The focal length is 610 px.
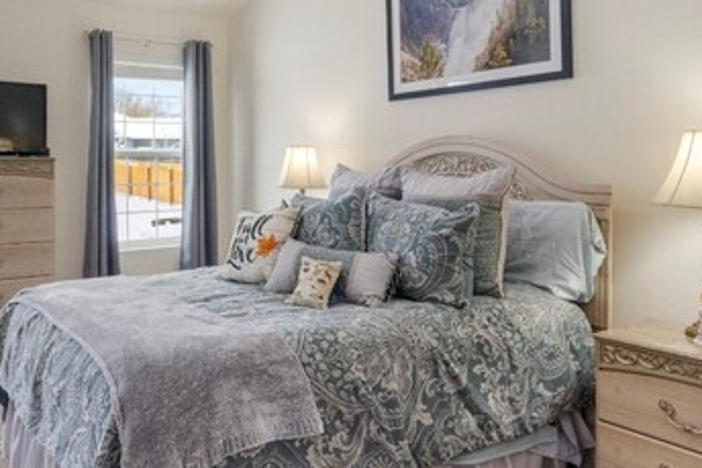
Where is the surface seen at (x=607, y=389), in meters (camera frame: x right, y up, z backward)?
(0.88, -0.53, -2.43)

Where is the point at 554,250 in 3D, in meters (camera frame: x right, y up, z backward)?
(0.83, -0.05, -2.80)

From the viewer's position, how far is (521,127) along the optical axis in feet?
10.4

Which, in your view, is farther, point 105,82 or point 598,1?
point 105,82

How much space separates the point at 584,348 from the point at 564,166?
2.77 ft

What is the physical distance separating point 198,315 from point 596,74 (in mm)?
2053

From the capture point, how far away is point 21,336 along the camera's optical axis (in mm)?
2199

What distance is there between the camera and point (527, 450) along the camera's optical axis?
251 cm

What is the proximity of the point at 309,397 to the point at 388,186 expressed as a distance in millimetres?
1555

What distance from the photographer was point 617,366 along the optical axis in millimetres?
2401

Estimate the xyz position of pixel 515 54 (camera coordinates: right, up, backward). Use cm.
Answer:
(80, 91, -313)

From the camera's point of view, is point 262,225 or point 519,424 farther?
point 262,225

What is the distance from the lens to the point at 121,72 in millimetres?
4382

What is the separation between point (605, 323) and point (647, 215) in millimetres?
490

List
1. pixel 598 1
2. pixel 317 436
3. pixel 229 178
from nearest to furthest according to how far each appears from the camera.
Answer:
pixel 317 436 → pixel 598 1 → pixel 229 178

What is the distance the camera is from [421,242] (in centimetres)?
250

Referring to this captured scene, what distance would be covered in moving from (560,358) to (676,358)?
42 cm

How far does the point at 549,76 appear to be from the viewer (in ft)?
9.89

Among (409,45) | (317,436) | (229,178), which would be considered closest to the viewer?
(317,436)

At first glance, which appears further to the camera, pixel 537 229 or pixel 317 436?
pixel 537 229

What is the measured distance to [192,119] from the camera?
4.66 metres

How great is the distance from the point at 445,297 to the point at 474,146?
1134 mm

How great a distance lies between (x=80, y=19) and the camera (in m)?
4.13
